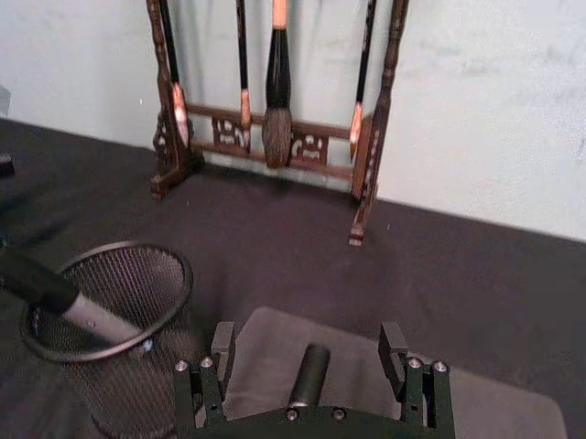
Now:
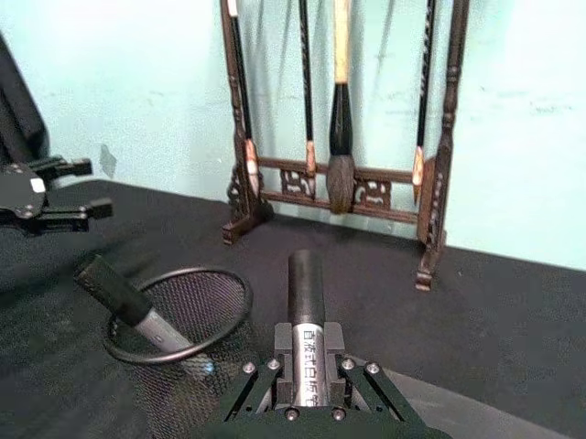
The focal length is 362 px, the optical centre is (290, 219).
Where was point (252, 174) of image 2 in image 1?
[180, 122]
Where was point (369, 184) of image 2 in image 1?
[306, 138]
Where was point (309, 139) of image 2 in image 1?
[244, 87]
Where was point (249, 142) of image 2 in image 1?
[176, 86]
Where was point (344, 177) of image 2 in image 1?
[281, 132]
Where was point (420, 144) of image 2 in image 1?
[359, 101]
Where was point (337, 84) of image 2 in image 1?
[275, 29]
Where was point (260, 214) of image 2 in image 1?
[191, 165]
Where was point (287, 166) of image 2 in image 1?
[220, 115]
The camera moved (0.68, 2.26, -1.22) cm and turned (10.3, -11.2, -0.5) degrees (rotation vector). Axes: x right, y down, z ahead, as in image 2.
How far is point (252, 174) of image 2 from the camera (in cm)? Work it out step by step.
In image 1: (180, 122)
Lens distortion: small
Without the rotation = (180, 122) rotated by (-10.3, 11.2, 0.5) degrees = (257, 191)
Shift in y = 191 - 174 = 17 px
Pixels from centre = 191 - 219 = -28 px
Depth = (focal length × move down - pixels from centre × move ahead) / shift = (362 × 2.26 - (-28) × (-1.22)) / 17 = (818.12 - 34.16) / 17 = 783.96 / 17 = 46.1 cm
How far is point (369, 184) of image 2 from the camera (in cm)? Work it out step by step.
In image 1: (306, 138)
Lens distortion: small
Without the rotation = (306, 138) rotated by (-10.3, 11.2, 0.5) degrees = (378, 204)
Shift in y = 204 - 184 = 20 px
Pixels from centre = 204 - 219 = -15 px
Depth = (focal length × move down - pixels from centre × move ahead) / shift = (362 × 2.26 - (-15) × (-1.22)) / 20 = (818.12 - 18.3) / 20 = 799.82 / 20 = 40.0 cm
